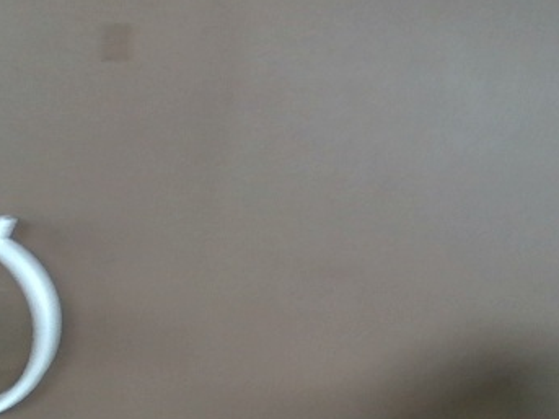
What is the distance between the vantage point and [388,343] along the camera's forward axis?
54.8 cm

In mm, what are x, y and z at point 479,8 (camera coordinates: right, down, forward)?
(159, -161, 530)

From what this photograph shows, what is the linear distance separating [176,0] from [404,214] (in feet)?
0.83

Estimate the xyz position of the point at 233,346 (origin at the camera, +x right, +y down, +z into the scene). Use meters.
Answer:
(-0.039, 0.116, 0.530)

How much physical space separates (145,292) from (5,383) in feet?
0.47

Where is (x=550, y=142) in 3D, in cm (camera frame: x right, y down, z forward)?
(22.2, -5.5, 54.9)

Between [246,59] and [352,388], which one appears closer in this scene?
[246,59]

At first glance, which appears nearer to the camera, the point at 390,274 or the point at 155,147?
the point at 155,147

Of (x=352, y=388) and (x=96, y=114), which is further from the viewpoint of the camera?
(x=352, y=388)

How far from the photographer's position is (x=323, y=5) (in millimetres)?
513

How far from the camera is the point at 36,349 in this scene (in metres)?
0.51

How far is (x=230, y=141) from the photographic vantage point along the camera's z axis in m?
0.51

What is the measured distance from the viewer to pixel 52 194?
0.50m

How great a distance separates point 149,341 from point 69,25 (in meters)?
0.27

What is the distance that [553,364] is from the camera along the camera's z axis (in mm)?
570

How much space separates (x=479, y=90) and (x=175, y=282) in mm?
295

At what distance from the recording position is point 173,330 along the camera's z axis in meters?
0.52

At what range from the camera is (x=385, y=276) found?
1.778 ft

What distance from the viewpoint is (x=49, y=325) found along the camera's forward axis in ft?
1.64

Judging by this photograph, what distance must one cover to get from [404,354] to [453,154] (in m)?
0.17

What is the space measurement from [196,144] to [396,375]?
0.26 metres
